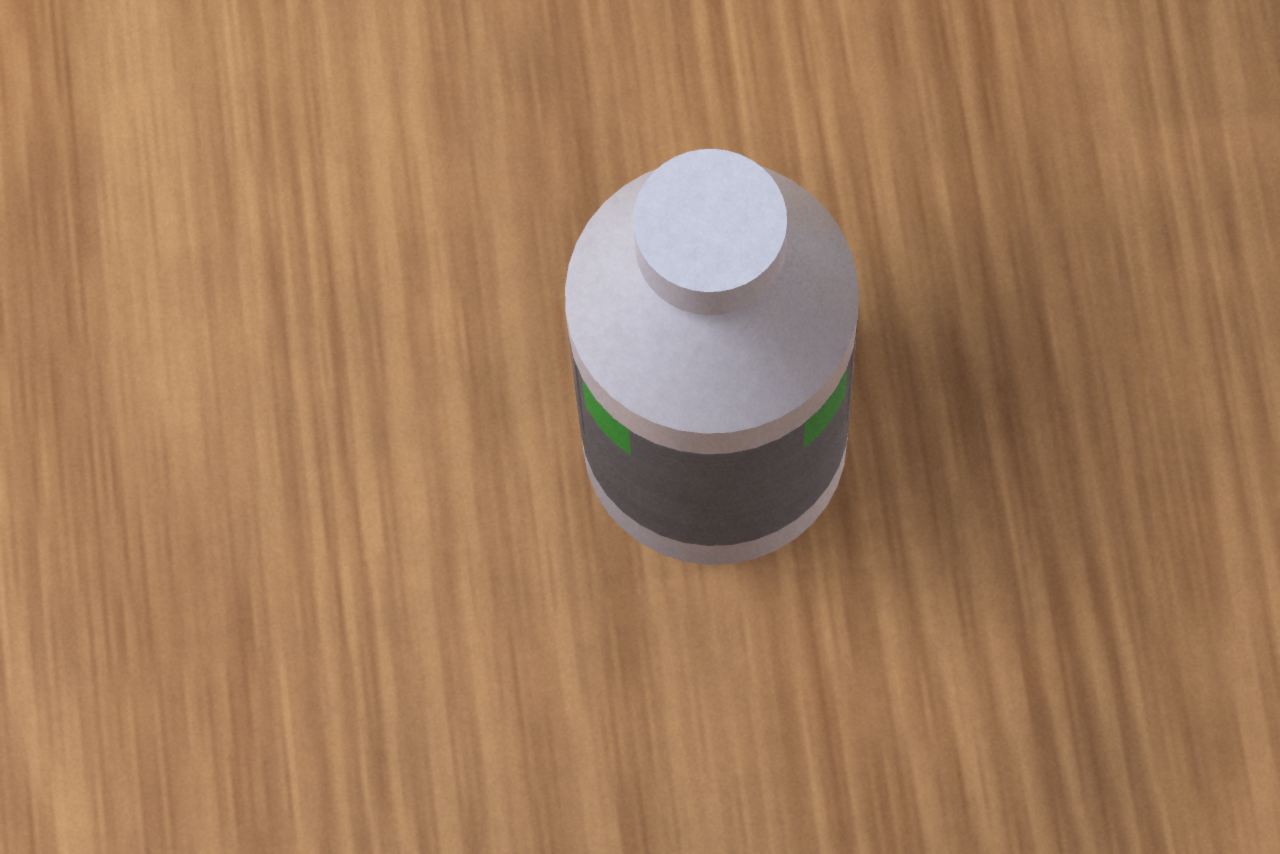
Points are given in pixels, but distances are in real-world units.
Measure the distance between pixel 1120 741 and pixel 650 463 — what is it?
0.13 m

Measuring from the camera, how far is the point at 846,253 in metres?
0.78

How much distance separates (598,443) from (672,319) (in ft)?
0.23

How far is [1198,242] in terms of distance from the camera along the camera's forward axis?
876 millimetres

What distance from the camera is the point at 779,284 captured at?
2.463 ft

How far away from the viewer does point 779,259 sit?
73.8cm

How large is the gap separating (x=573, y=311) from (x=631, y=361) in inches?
0.76

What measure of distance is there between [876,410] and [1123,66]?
0.341 ft

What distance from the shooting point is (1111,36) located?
0.89 m

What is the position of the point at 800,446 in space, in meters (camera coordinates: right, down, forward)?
(0.034, 0.004, 0.793)

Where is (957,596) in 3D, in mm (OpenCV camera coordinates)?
(71, 38, 850)

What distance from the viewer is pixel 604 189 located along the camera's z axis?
2.900ft

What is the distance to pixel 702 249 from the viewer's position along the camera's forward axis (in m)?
0.73

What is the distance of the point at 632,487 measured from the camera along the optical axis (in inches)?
32.22

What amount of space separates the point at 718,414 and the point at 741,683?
0.336 feet

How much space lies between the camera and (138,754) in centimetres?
84.4

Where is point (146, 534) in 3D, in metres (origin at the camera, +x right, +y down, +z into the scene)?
(-0.112, 0.024, 0.860)

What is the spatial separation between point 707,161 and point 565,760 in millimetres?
164
